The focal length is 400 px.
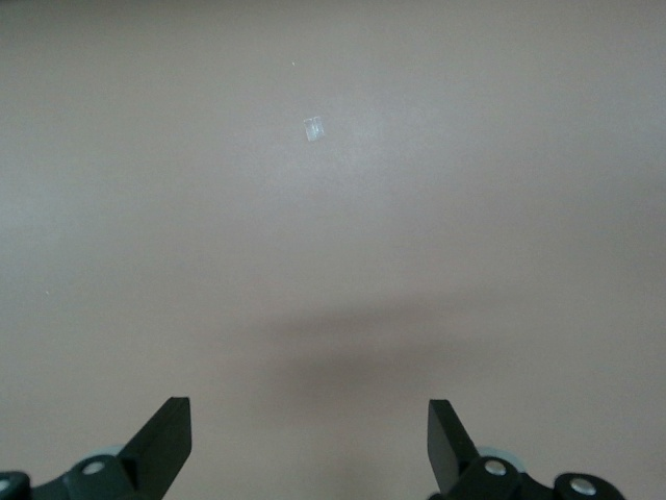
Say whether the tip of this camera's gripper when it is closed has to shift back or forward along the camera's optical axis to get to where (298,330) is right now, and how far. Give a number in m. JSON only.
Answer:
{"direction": "forward", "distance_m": 0.430}

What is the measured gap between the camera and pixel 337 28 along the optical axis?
1.766 ft

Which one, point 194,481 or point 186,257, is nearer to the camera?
point 186,257

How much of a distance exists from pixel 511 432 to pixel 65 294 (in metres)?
0.703

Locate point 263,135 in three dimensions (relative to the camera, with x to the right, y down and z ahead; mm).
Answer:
(-101, -165, 562)

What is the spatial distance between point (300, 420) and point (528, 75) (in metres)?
0.584

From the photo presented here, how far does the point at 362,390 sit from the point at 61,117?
59.0cm

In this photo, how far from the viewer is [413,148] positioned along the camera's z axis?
0.553m

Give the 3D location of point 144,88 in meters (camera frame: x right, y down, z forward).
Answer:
(-0.270, -0.234, 0.563)

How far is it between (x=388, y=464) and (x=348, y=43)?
0.609m

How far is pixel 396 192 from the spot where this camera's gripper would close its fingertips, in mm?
435

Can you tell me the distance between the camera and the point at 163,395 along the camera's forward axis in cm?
61.8

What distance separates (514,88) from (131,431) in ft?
2.481

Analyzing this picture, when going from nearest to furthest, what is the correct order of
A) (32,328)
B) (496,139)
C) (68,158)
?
(496,139) → (68,158) → (32,328)

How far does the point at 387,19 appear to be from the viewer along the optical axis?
0.533 metres

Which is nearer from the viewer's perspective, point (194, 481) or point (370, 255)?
point (370, 255)

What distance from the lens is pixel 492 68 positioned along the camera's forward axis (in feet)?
1.752

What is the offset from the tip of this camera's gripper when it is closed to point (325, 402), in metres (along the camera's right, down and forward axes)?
(-0.006, 0.160, 0.440)

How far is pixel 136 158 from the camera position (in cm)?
57.6

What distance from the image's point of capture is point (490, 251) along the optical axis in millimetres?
565

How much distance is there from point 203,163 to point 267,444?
0.432 metres

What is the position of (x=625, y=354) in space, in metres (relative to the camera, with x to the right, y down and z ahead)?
(0.414, 0.143, 0.571)

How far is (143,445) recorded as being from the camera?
117 mm

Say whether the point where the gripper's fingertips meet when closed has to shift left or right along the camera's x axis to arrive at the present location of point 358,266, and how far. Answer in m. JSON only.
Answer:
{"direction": "right", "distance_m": 0.042}

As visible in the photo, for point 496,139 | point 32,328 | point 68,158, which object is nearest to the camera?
point 496,139

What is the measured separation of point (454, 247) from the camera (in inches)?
22.34
